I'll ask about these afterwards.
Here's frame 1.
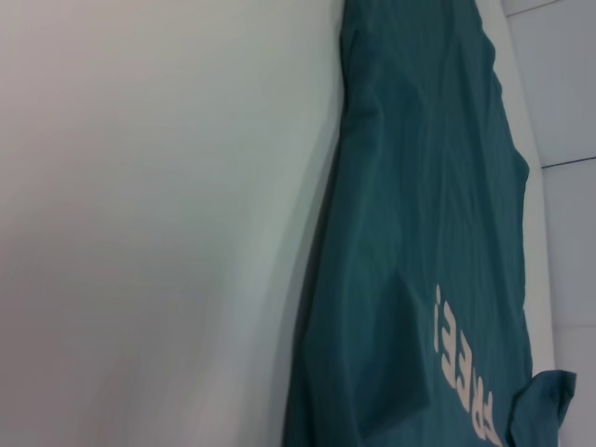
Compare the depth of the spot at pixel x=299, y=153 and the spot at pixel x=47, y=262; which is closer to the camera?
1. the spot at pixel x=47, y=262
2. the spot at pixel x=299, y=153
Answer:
1.
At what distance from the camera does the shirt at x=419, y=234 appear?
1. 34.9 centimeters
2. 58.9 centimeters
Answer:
1.
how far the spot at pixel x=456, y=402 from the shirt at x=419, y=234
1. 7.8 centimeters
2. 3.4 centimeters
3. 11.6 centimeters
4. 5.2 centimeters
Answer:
3.
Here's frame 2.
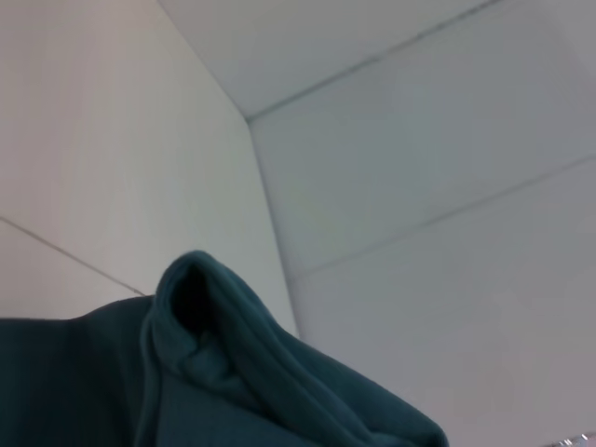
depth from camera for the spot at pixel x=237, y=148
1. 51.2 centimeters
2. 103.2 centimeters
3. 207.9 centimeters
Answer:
2.
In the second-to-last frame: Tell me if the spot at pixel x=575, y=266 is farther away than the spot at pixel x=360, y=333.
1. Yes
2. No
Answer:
1.
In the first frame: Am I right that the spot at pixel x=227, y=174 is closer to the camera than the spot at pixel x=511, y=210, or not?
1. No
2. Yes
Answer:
2.
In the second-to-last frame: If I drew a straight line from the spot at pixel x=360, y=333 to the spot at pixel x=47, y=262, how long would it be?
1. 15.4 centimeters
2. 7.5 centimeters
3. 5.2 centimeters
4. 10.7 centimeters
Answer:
1.
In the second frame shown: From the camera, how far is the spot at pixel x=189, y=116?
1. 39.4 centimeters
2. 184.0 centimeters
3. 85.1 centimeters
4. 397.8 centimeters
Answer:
3.
